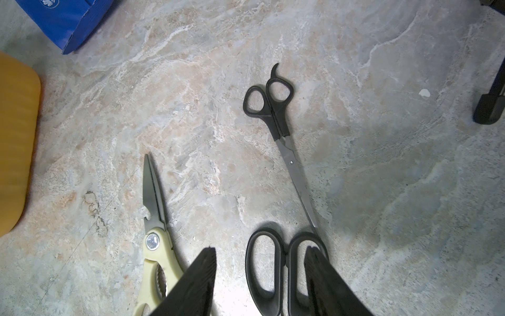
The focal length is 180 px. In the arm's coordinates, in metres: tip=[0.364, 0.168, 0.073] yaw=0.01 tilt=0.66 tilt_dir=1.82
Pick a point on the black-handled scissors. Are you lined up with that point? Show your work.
Black-handled scissors: pixel (267, 300)
Spot straight below the gripper: (270, 230)
Error right in the picture ≈ -0.004 m
Error up in the picture ≈ -0.055 m
Picture right, in the arm's axes = (cos(yaw), sin(yaw)) = (cos(0.01), sin(0.01)) = (1.000, 0.010)
Picture up, in the arm's axes = (-sin(yaw), cos(yaw)) = (-0.010, 1.000)
Move = error right · picture right + error up · picture up = -0.004 · (1.000, 0.010) + (-0.055) · (-0.010, 1.000) = (-0.003, -0.055) m
Goal = tip + move = (0.364, 0.168) + (-0.003, -0.055) = (0.361, 0.113) m
Length of the move = √((-0.003)² + (-0.055)²) = 0.055 m
Lined up (within 0.02 m)? 0.055 ≥ 0.02, so no
